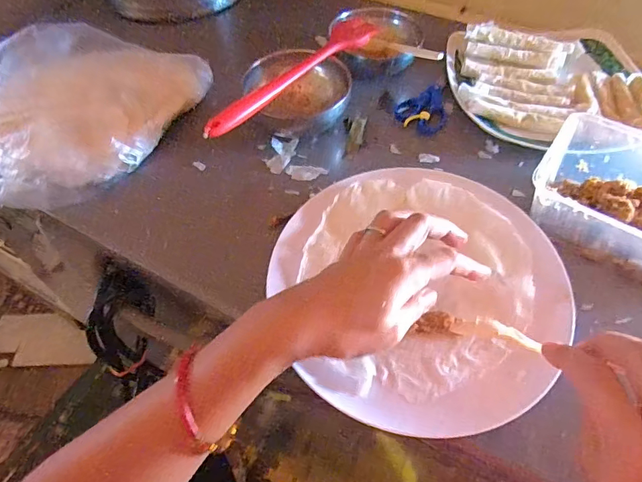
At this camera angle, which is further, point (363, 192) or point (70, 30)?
point (70, 30)

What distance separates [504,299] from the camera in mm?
376

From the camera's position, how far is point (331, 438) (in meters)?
1.051

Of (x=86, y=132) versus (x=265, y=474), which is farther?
(x=265, y=474)

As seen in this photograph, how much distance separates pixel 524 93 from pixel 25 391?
1350 millimetres

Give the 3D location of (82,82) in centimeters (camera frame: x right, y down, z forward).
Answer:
(-26.0, -17.2, 48.8)

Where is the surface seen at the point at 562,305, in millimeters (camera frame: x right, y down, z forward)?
(193, 52, 364)

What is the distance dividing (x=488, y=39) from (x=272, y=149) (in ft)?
0.962

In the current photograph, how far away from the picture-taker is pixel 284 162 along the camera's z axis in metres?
0.477

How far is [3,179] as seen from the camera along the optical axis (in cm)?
44.0

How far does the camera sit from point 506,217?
41.0 cm

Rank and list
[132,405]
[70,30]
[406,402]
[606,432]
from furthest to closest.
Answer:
[70,30] > [406,402] > [132,405] > [606,432]

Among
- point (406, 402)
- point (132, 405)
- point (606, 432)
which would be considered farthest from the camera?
point (406, 402)

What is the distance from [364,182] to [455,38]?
263mm

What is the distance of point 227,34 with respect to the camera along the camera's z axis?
2.278 feet

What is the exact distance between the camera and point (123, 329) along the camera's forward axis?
0.421 m

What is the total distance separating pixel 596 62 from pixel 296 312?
52.4cm

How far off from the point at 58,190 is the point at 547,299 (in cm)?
46.2

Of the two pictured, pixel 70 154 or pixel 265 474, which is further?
pixel 265 474

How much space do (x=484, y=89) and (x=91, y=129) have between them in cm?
42.9

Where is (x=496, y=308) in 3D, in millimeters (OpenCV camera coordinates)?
(143, 55, 372)

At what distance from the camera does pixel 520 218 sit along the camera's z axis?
1.338ft

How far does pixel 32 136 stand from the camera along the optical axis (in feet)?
1.469
